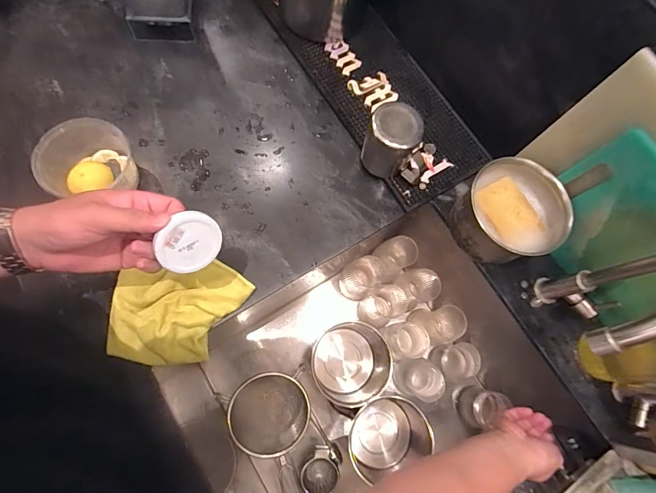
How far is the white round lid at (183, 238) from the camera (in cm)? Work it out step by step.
Edge pixels: (152, 242), (222, 242)
True span: about 6.9 cm
Span in the image = 222 - 152 = 70 px
Focal length: about 360 px
Distance from the camera = focal length * true span / span in the image = 360 * 6.9 / 70 = 35.5 cm
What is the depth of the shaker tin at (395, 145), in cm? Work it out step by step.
Edge pixels: (414, 108), (363, 167)
True span: about 11.7 cm
Span in the image = sqrt((414 - 363)^2 + (167 - 108)^2) = 78 px
Distance from the camera = focal length * true span / span in the image = 360 * 11.7 / 78 = 54.0 cm
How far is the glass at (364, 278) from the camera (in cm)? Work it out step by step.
Edge pixels: (341, 293), (383, 260)
True span: about 11.8 cm
Span in the image = sqrt((383 - 341)^2 + (293 - 260)^2) = 53 px
Distance from the camera = focal length * true span / span in the image = 360 * 11.8 / 53 = 80.2 cm
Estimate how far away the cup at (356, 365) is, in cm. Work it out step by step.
Edge pixels: (352, 321), (352, 409)
True span: about 18.0 cm
Span in the image = 409 - 321 = 88 px
Distance from the camera = focal length * true span / span in the image = 360 * 18.0 / 88 = 73.6 cm
